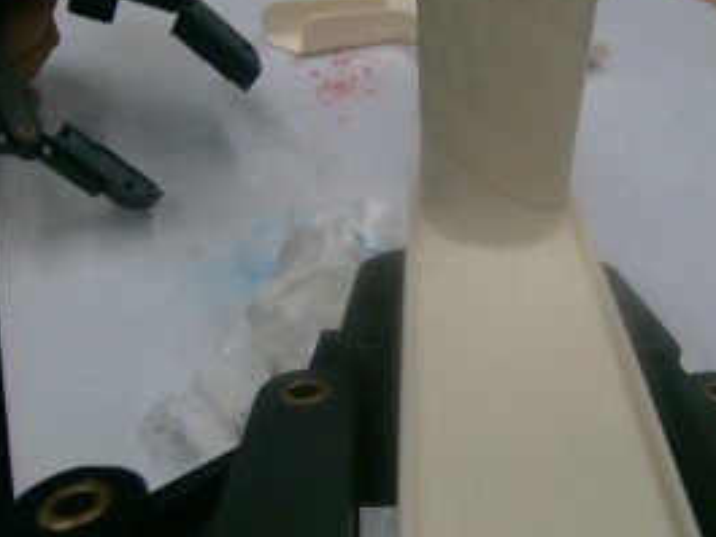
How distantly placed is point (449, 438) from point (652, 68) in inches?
14.33

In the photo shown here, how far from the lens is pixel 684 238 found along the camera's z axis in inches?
9.53

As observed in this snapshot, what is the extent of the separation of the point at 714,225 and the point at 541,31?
0.21 metres

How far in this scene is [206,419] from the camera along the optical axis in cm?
18.7

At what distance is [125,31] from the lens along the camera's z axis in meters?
0.37

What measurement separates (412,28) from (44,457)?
0.30 meters

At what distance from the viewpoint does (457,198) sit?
3.97 inches

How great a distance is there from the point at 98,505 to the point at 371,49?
0.34m

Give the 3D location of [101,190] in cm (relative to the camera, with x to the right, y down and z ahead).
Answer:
(-9.3, -2.9, 22.9)

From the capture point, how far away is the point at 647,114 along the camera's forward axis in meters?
0.32

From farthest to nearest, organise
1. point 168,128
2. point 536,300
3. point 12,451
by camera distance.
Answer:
point 168,128 → point 12,451 → point 536,300

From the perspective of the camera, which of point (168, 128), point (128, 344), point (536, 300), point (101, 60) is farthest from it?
point (101, 60)

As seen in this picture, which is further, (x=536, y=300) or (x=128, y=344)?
(x=128, y=344)

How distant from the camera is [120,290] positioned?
225 millimetres

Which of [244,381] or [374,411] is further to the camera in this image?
[244,381]

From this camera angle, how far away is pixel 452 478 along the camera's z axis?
0.07 metres

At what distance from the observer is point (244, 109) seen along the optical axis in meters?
0.31

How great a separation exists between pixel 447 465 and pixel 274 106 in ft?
0.89

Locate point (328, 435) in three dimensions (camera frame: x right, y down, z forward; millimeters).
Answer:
(-3, 19, 66)

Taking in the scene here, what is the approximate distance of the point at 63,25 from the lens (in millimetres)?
370

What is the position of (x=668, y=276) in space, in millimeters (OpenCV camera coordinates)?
(127, 3, 226)

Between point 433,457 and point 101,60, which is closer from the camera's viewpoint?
point 433,457

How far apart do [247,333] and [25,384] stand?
69 millimetres
